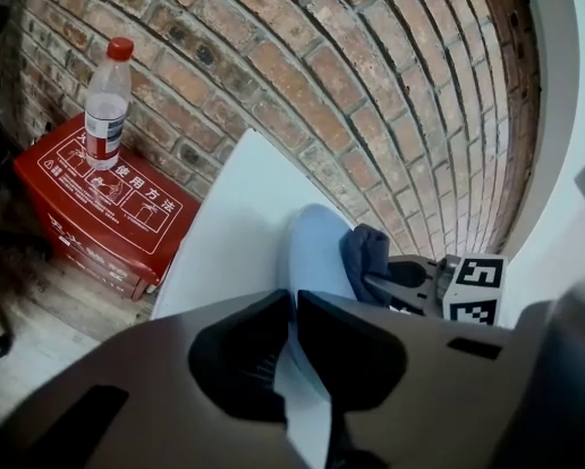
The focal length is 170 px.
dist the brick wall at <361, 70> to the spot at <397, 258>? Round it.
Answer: 31cm
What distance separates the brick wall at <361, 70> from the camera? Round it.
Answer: 18cm
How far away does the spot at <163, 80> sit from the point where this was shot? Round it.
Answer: 17cm
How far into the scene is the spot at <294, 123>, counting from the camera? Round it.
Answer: 26cm
